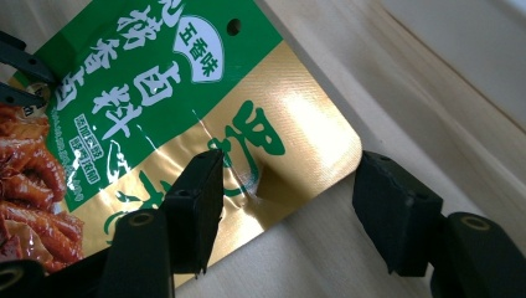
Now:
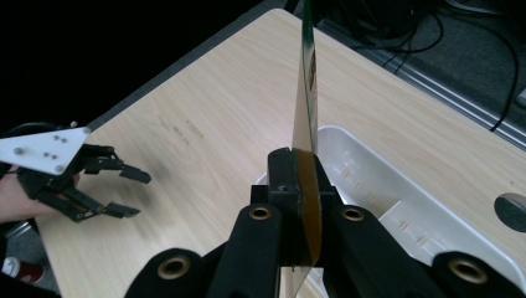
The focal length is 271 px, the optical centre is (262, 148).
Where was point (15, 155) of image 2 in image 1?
out of view
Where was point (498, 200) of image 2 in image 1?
out of view
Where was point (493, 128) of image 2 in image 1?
out of view
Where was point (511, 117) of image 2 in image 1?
out of view
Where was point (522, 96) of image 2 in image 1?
out of view
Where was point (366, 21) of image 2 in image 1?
out of view
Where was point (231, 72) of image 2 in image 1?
out of view
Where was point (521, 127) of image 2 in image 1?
out of view
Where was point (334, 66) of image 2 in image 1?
out of view
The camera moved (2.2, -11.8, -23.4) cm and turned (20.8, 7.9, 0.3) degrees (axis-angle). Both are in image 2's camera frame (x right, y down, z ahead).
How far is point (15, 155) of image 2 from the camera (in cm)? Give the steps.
In image 1: out of view, so can't triangulate
Estimated depth ≈ 26.3 cm
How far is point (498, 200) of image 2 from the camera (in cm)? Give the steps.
In image 1: out of view, so can't triangulate
Estimated depth ≈ 34.7 cm
